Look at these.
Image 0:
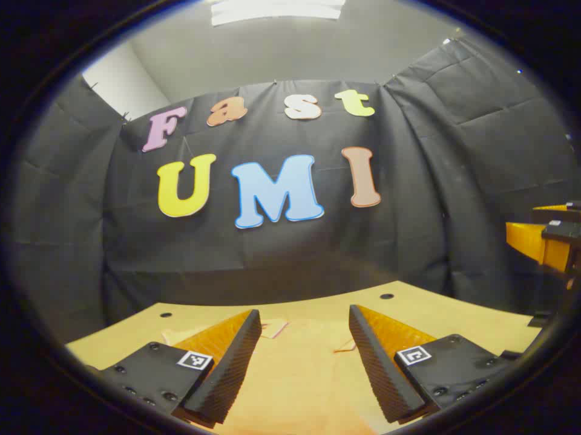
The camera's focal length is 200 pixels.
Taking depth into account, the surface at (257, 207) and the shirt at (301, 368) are 48.0 cm apart.
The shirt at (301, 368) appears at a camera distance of 20.6 cm.
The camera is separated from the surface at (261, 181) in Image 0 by 57.2 cm.
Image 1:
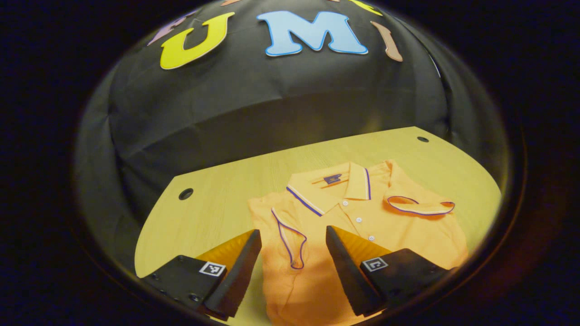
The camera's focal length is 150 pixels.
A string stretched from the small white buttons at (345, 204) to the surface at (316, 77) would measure 43.5 cm.
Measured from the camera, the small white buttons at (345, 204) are 23.4 cm away.
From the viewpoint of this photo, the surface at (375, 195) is 23.5 cm away.
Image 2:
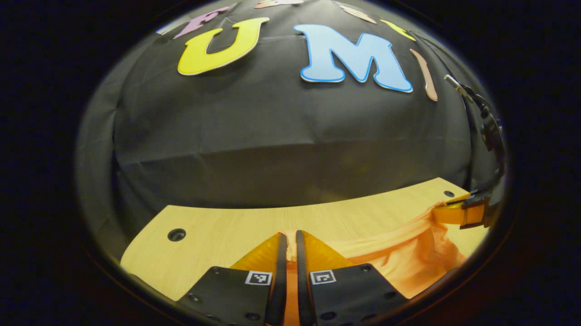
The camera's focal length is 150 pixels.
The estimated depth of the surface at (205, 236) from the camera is 25.6 cm.
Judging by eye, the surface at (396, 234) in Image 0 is 55.2 cm from the camera.
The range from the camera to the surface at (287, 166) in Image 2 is 36.2 cm.
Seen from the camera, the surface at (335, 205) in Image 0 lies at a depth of 56.3 cm.
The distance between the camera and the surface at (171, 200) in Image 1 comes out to 32.8 cm.
